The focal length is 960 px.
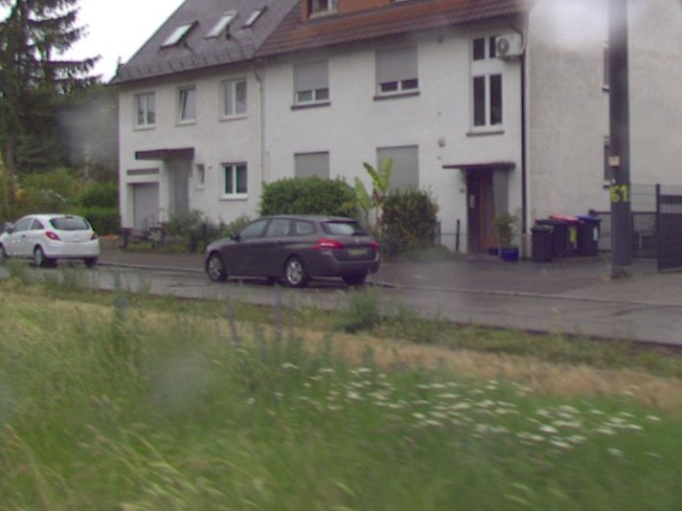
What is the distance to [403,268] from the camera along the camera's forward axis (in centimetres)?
2467

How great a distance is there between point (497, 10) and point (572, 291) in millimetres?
9711

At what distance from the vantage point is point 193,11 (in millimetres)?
40908

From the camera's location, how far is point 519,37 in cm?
2453

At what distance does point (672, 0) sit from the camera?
29.7 m

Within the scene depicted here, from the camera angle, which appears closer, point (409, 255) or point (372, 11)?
point (409, 255)

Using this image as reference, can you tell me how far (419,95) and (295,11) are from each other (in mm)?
8390

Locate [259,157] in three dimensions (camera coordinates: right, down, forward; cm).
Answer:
(-272, -326, 3271)

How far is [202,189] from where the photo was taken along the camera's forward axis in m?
35.9

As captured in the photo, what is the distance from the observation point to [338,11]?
3052 cm

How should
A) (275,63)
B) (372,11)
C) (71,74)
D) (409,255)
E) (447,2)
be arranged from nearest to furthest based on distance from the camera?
(409,255) → (447,2) → (372,11) → (275,63) → (71,74)

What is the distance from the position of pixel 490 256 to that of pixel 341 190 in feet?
18.7

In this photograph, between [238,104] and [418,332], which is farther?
[238,104]

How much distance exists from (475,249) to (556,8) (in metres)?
6.79

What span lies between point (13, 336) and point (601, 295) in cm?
1169

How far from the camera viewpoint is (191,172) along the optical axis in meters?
35.9

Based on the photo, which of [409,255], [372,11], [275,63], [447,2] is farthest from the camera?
[275,63]

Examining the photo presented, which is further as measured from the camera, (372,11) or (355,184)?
(372,11)

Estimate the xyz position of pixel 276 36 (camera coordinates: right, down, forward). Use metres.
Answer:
(-2.17, -7.32, 32.79)

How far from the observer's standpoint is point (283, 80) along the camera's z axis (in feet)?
105

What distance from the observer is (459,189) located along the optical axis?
1040 inches

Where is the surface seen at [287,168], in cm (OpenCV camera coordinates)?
(-171, -280, 3183)

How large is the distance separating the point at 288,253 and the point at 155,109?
19715 millimetres
